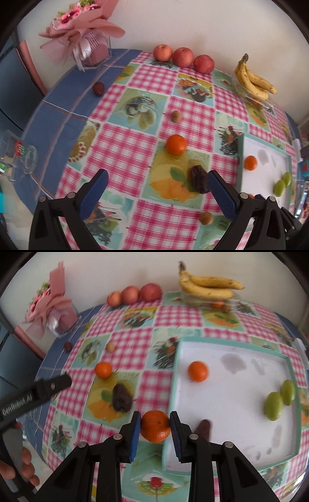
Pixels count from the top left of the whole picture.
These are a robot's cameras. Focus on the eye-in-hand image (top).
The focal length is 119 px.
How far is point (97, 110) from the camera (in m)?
0.263
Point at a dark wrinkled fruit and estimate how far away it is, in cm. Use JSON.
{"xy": [199, 182], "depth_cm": 18.4}
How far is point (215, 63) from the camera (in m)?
0.375
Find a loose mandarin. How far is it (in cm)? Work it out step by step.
Position in the image: (177, 144)
Endpoints: (166, 140), (185, 150)
Apparent span = √((185 − 166)² + (150 − 140)²) = 21 px
Real span ≈ 3.9 cm
Depth = focal length × real span ÷ apparent span = 119 × 3.9 ÷ 21 = 22.1 cm
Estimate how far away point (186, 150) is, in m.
0.233
